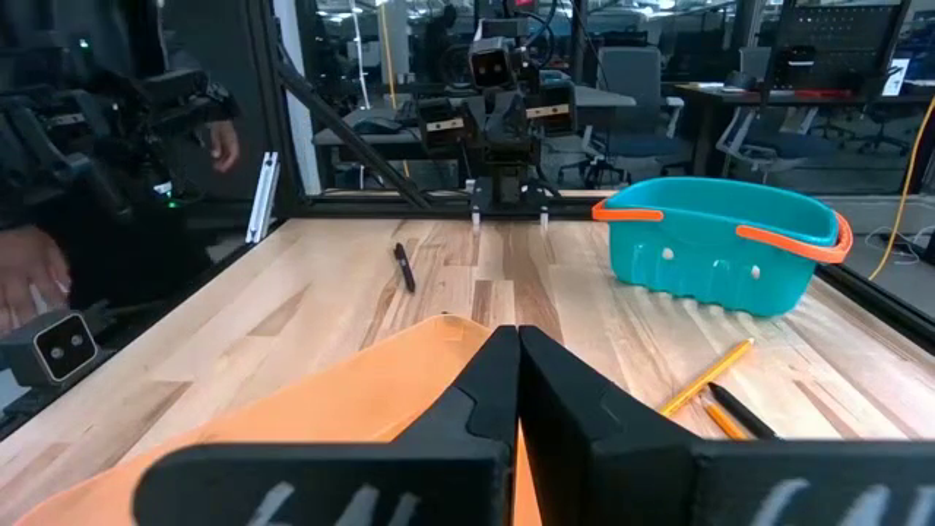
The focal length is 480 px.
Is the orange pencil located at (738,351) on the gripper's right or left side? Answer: right
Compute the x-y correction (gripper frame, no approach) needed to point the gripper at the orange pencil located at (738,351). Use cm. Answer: 21.7 cm right and 15.8 cm down
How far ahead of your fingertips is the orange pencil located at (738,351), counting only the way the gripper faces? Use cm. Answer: 26.0 cm
